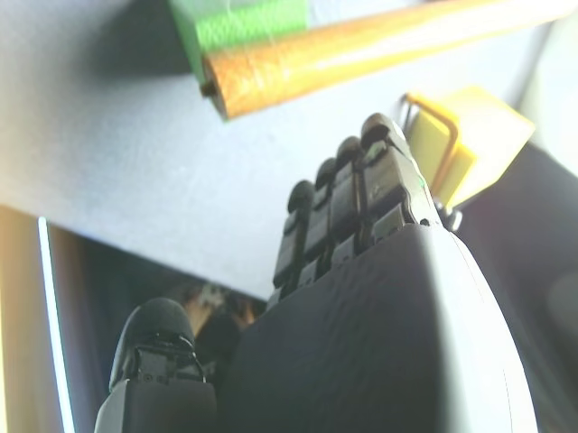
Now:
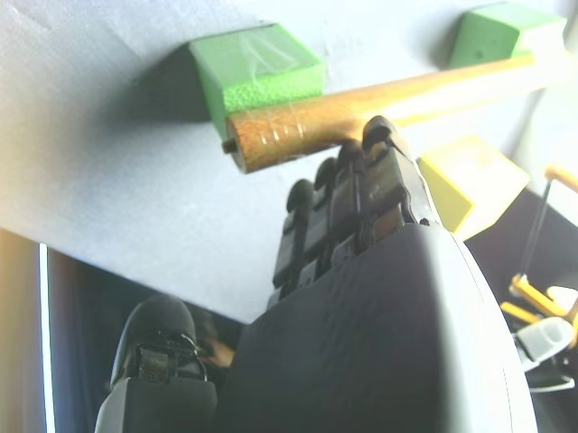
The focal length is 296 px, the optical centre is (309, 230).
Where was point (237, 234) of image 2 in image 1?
[232, 201]
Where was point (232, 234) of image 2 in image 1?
[227, 200]
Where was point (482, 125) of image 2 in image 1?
[485, 76]
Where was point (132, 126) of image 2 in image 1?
[108, 81]
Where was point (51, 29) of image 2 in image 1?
out of view
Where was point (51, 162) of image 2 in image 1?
[27, 124]
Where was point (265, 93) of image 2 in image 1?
[243, 28]
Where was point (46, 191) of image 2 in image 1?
[27, 156]
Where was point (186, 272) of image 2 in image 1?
[183, 241]
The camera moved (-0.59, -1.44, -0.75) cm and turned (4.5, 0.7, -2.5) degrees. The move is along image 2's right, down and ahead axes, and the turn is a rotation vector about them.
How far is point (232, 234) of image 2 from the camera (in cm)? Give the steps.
In image 1: (227, 200)
Lens distortion: small
Without the rotation = (227, 200) rotated by (-4.5, -0.7, 2.5) degrees = (224, 220)
Parallax in y = 220 − 234 = -14 px
Pixels from centre = 220 − 230 = -10 px
Depth = (focal length × move down − pixels from centre × move ahead) ÷ parallax = (296 × (-1.44) − (-10) × (-0.75)) ÷ (-14) = (-426.24 − 7.5) ÷ (-14) = -433.74 ÷ (-14) = 31.0 cm
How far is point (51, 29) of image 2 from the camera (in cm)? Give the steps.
In image 1: out of view, so can't triangulate
Depth ≈ 14.0 cm
